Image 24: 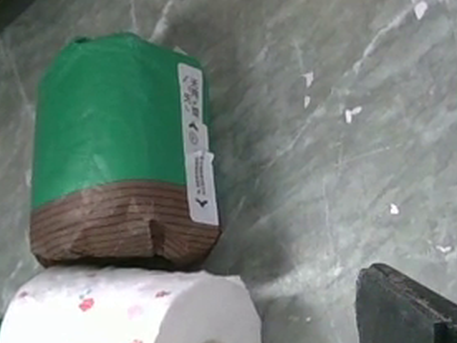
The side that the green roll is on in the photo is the left.
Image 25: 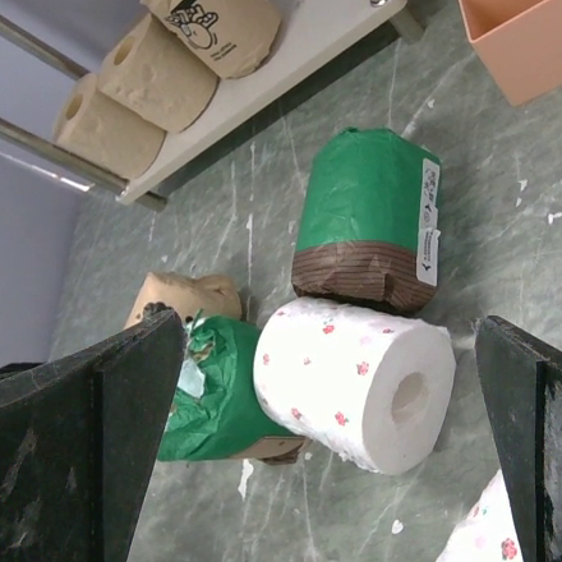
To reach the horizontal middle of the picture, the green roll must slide left.
